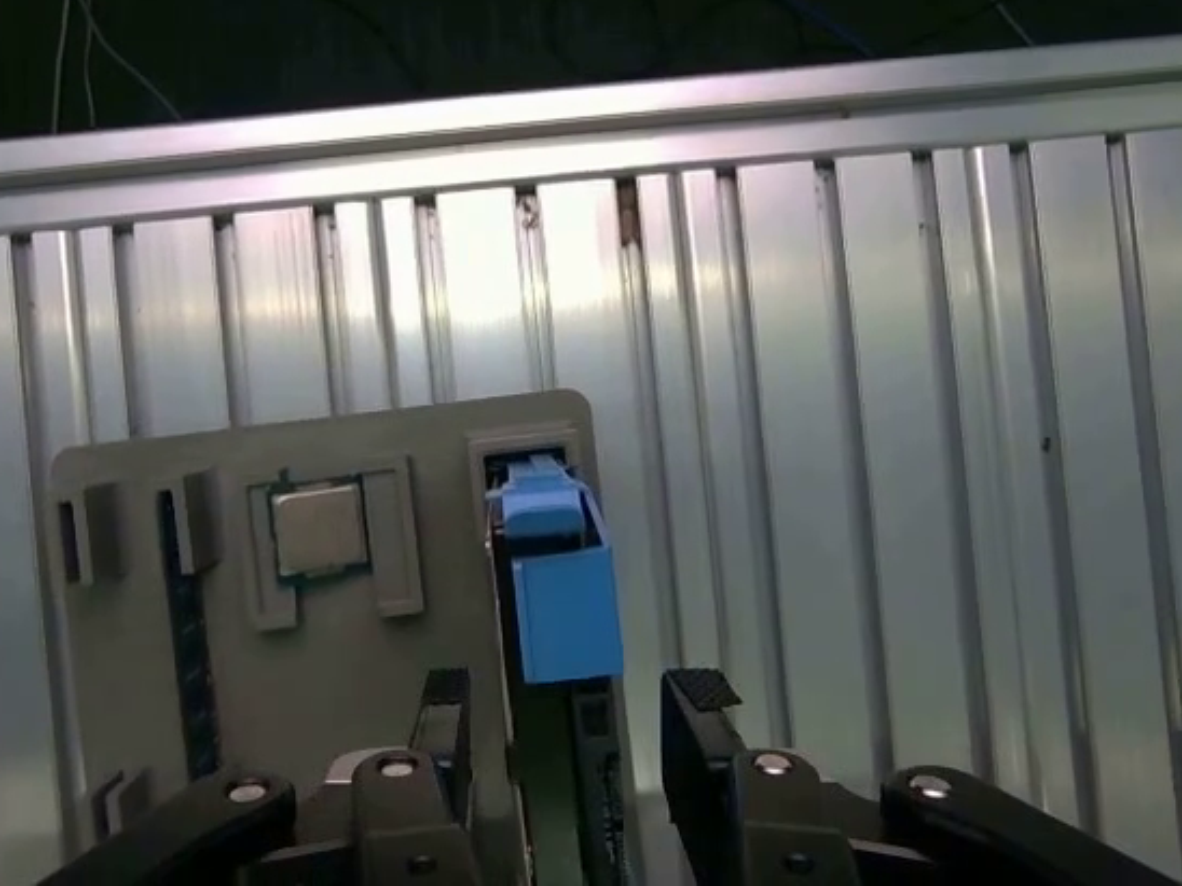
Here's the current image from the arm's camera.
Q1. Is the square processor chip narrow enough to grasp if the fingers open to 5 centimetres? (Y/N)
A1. Y.

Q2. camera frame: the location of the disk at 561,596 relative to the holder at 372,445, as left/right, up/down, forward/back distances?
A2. 6.4 centimetres to the right, 1.9 centimetres down, 14.9 centimetres back.

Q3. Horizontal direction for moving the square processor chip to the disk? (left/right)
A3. Right.

